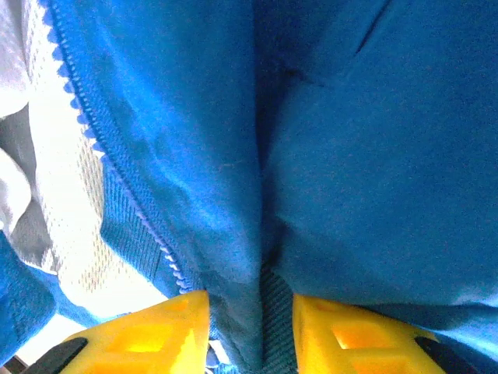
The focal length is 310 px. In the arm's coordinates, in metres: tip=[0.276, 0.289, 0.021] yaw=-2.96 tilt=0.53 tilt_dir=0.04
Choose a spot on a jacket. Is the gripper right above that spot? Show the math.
Jacket: at (373, 156)
Spot straight below the gripper: (251, 306)
Offset right in the image ≈ 0.029 m
Offset up in the image ≈ 0.051 m
Image right, in the arm's axes = (cos(yaw), sin(yaw)) = (cos(-2.96), sin(-2.96)) = (-0.984, -0.181)
Image up, in the arm's axes = (-sin(yaw), cos(yaw)) = (0.181, -0.984)
Move = offset right * image right + offset up * image up = 0.029 * (-0.984, -0.181) + 0.051 * (0.181, -0.984) = (-0.019, -0.055) m
Goal = tip + move = (0.276, 0.289) + (-0.019, -0.055) = (0.257, 0.234) m
Distance to move = sqrt((-0.019)^2 + (-0.055)^2) = 0.058 m
Lined up (within 0.02 m)? 0.058 >= 0.02, so no
